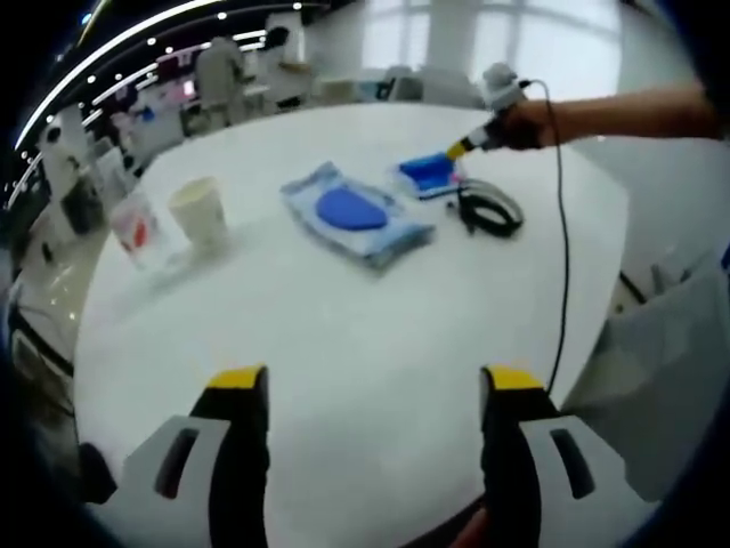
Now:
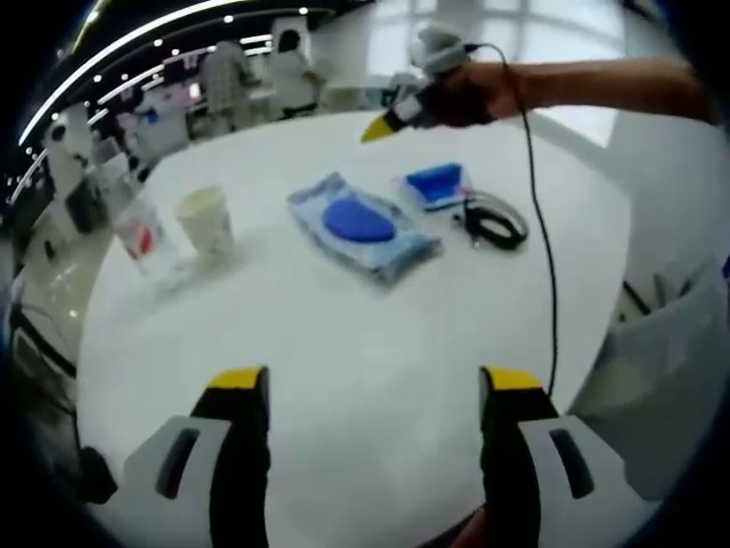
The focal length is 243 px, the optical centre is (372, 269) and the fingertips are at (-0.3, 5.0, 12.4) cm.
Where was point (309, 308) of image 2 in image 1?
[302, 297]
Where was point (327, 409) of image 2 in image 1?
[323, 401]
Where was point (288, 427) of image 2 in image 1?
[285, 422]
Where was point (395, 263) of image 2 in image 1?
[389, 251]
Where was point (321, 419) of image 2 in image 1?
[317, 412]
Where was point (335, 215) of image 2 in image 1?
[328, 204]
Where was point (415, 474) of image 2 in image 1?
[412, 468]
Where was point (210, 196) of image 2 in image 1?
[204, 187]
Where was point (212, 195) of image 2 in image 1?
[206, 186]
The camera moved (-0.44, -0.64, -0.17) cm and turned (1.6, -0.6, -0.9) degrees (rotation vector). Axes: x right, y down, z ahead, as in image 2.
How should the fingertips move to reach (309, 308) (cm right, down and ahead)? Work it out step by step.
Match in image 1: (302, 297)
Lens distortion: small
With the camera's turn undone = (302, 297) rotated by (-1.6, 0.6, 0.9) degrees = (304, 303)
Disparity in x = 304 - 309 = -5 px, too small to triangulate
Depth ≈ 23.0 cm
Right of the camera ≈ -6.2 cm
Down from the camera ≈ 3.8 cm
Offset = (right, down, depth) - fingertips = (-6.2, 3.8, 23.0) - (-0.3, 5.0, 12.4) = (-5.9, -1.2, 10.6) cm
Would the fingertips close on that exact spot? no
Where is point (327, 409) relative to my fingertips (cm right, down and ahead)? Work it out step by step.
Match in image 1: (323, 401)
Lens distortion: too large to triangulate
Depth ≈ 16.5 cm
Right of the camera ≈ -3.5 cm
Down from the camera ≈ 10.9 cm
Offset = (right, down, depth) - fingertips = (-3.5, 10.9, 16.5) - (-0.3, 5.0, 12.4) = (-3.2, 5.9, 4.1) cm
Would the fingertips close on that exact spot? no
